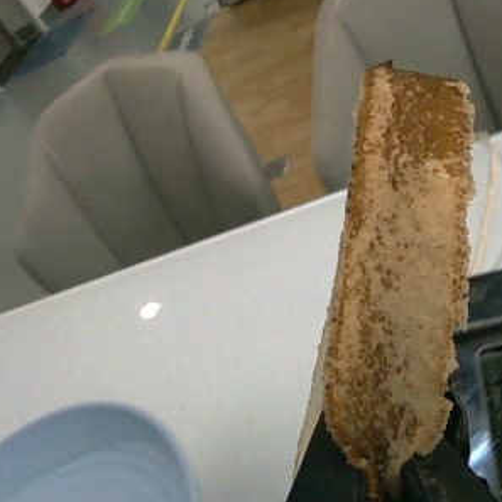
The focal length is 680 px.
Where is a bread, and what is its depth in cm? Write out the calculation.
Location: (387, 357)
Edges: (337, 273), (465, 294)
Size in pixels = √((465 − 337)² + (294 − 273)²) = 130 px
Physical size ≈ 1.7 cm
Distance from the camera = focal length × physical size / size in pixels = 680 × 1.7 / 130 = 8.9 cm
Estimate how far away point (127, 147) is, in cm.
111.4
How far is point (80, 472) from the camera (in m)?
0.326
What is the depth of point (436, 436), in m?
0.082
